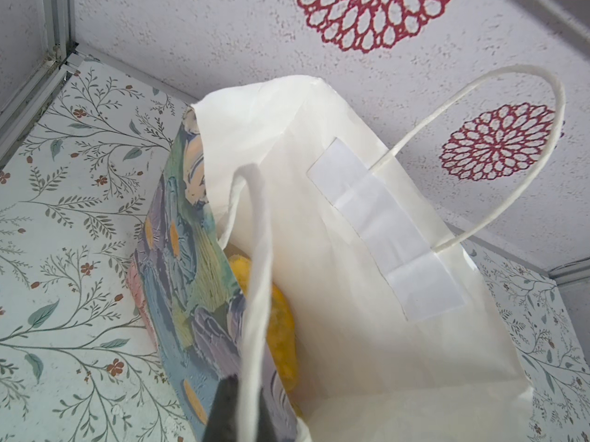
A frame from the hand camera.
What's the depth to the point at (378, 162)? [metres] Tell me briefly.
The point at (378, 162) is at a depth of 0.214m.
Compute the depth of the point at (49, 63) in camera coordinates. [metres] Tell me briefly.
The range from the camera to the point at (49, 63) is 0.416m.
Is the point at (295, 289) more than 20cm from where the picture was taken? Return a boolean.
true
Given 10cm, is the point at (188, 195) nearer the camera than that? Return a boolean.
false
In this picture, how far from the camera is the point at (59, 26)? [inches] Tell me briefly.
In camera coordinates, the point at (59, 26) has a depth of 16.2in.
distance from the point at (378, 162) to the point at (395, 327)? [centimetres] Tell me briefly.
Measured in 3D, the distance from the point at (378, 162) to the point at (395, 327) is 11.0cm.
